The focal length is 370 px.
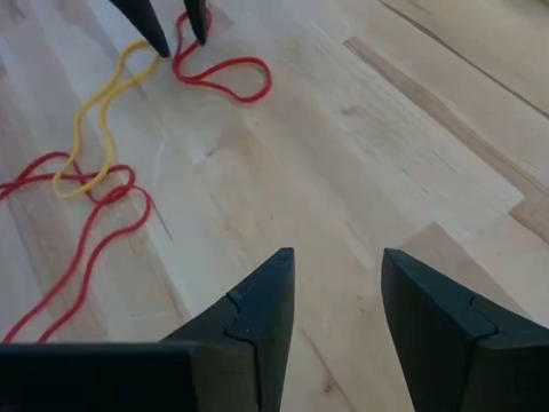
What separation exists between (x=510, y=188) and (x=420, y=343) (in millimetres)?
146

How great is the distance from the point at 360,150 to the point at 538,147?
96mm

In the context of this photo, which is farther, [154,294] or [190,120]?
[190,120]

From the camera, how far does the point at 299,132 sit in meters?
0.236

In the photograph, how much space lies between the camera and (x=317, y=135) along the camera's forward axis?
0.231 m

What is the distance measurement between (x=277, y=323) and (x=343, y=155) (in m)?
0.160

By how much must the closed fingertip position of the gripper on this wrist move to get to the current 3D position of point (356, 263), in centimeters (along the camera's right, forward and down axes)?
(2.2, 8.4, 1.2)

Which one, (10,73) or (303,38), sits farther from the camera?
(10,73)

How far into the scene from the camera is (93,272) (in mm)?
236

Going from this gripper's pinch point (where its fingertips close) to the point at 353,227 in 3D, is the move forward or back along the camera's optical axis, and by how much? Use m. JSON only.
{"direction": "forward", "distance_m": 0.093}

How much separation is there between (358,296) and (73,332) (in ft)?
0.534

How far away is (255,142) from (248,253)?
0.074m

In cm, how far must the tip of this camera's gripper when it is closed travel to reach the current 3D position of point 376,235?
9.4

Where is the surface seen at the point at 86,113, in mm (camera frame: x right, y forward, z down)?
(-142, 297, -70)

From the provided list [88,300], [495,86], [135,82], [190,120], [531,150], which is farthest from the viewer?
[135,82]

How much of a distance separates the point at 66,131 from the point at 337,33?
214 millimetres

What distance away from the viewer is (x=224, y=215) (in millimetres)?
226

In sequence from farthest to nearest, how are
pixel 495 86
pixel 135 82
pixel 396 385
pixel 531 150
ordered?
pixel 135 82 → pixel 495 86 → pixel 531 150 → pixel 396 385

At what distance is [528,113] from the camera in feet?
0.644

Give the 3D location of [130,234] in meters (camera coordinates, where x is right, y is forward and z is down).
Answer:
(-0.088, 0.240, 0.017)

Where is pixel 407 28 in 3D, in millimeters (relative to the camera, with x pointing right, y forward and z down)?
(91, 245, -121)

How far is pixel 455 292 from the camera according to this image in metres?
0.075

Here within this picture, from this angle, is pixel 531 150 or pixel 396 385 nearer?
pixel 396 385

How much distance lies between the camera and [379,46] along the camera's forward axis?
0.246m

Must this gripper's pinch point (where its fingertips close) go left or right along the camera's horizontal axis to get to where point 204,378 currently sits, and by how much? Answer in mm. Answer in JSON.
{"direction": "left", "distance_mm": 28}

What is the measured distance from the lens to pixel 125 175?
261 millimetres

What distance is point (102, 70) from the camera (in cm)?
31.4
